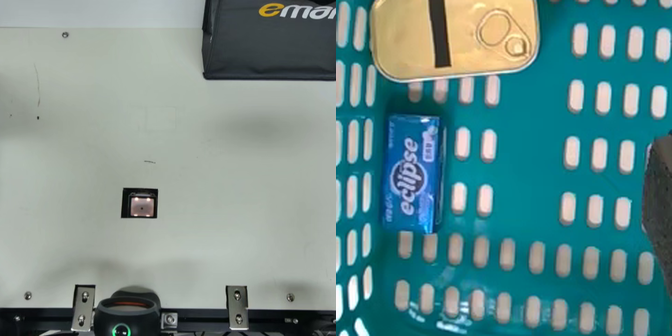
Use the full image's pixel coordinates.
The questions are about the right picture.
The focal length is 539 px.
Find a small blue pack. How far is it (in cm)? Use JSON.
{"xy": [412, 174], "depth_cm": 34.8}
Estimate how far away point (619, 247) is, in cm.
35.3
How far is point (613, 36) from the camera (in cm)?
35.4
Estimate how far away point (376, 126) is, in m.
0.347
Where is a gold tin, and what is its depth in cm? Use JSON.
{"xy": [455, 28], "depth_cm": 31.8}
